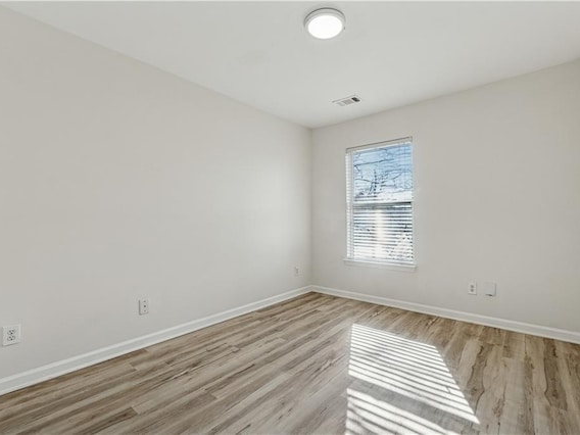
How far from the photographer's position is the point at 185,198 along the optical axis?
9.71 ft

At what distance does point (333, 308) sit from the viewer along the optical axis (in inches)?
141

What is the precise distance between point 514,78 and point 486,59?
543mm

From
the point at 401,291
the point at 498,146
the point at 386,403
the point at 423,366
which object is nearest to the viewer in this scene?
the point at 386,403

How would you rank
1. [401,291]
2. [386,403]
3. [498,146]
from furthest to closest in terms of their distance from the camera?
[401,291] → [498,146] → [386,403]

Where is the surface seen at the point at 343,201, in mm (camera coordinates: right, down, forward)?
(774, -226, 4161)

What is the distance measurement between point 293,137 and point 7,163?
303 cm

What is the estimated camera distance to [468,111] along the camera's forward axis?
3.07 metres

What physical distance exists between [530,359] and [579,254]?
107 centimetres

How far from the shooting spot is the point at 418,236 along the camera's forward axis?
3.43m

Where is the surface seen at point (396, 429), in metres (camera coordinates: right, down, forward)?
(0.56, 1.11, 1.52)

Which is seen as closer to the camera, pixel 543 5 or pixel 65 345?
pixel 543 5

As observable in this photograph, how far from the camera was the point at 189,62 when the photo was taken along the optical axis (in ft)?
8.77

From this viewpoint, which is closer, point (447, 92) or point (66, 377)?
point (66, 377)

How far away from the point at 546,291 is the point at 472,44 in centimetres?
229

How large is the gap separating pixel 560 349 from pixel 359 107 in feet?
10.2

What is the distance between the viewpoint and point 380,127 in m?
3.78

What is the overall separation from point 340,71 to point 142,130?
1.88m

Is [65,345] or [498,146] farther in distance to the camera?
[498,146]

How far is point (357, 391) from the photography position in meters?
1.86

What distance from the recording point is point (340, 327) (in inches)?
118

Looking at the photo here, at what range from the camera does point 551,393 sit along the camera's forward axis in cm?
175

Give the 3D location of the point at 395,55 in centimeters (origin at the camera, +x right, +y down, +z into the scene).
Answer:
(91, -138, 248)
